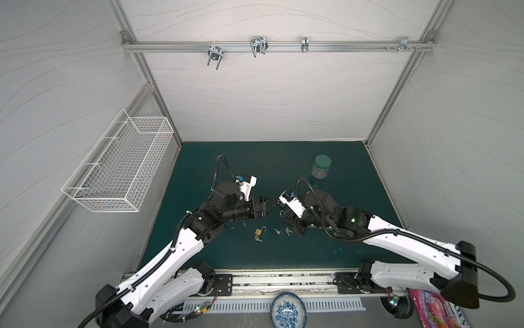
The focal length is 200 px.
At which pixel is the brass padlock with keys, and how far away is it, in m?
(258, 232), 0.875 m
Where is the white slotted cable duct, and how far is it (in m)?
(243, 305), 0.714 m
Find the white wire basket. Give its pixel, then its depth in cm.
(118, 173), 69.8 cm
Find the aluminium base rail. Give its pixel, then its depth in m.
(255, 283), 0.767 m
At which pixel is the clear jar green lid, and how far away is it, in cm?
(319, 169), 102.7 cm
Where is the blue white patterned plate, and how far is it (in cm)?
(287, 310), 69.6 cm
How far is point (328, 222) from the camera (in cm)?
53.4
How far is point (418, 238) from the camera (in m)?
0.460
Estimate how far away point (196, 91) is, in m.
0.995
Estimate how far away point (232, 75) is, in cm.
92.8
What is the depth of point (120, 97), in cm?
77.9
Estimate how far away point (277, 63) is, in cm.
90.0
